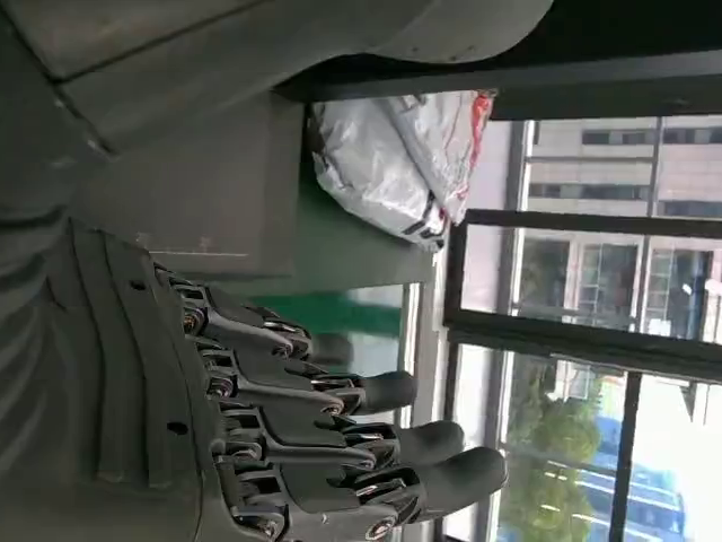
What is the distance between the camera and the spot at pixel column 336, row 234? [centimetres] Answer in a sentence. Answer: The distance between the lens and the spot at pixel column 336, row 234 is 52.5 cm.
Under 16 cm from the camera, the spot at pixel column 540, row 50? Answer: Nope.
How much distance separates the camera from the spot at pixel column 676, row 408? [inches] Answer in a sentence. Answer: Looking through the camera, the spot at pixel column 676, row 408 is about 85.6 in away.
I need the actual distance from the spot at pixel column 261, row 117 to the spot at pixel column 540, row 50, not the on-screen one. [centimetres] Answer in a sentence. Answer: The Euclidean distance from the spot at pixel column 261, row 117 to the spot at pixel column 540, row 50 measures 20.7 cm.
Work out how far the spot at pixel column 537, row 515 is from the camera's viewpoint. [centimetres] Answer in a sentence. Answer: Looking through the camera, the spot at pixel column 537, row 515 is about 246.9 cm away.
